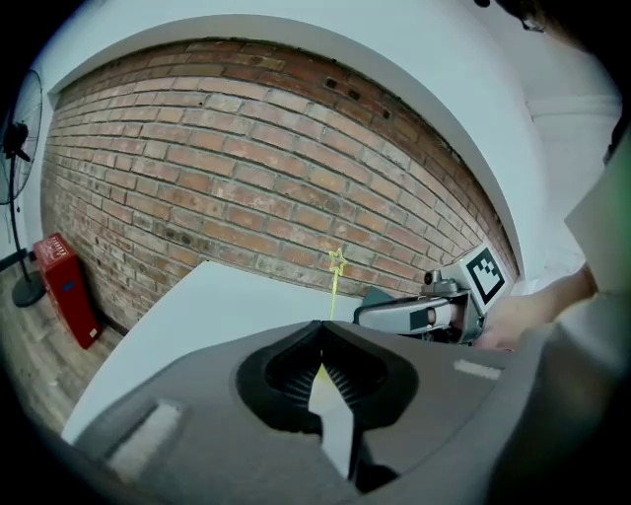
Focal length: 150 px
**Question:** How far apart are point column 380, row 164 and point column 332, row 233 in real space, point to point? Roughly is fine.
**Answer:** 262 mm

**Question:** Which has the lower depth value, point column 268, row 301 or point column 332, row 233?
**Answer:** point column 268, row 301

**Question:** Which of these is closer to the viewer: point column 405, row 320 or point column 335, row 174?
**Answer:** point column 405, row 320

